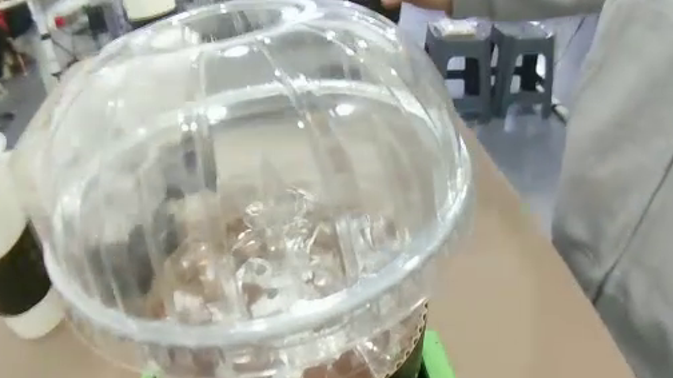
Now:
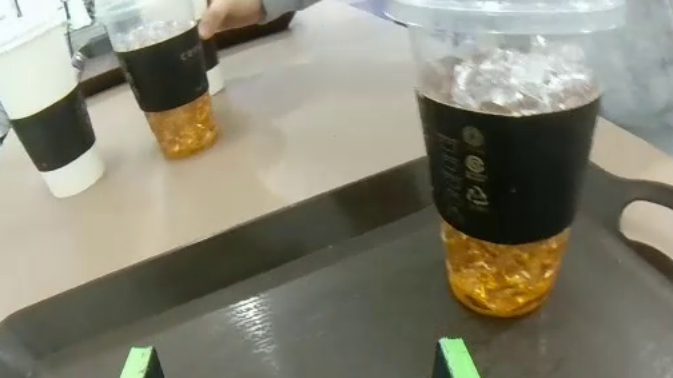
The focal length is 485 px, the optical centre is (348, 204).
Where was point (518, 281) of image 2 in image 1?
out of view
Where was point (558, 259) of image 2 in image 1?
out of view
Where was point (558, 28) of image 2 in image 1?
out of view
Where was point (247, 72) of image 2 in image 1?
hidden
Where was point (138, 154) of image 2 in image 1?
hidden
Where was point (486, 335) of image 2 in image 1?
out of view
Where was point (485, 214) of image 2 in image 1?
out of view
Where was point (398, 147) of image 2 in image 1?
out of view
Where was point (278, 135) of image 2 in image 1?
hidden
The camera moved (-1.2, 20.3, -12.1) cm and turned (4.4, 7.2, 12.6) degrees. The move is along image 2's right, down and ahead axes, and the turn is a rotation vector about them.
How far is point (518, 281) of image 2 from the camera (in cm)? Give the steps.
Match in image 1: out of view, so can't triangulate
Estimated depth ~ 20.8 cm
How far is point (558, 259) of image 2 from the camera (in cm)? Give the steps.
Match in image 1: out of view, so can't triangulate
Estimated depth ~ 21.0 cm
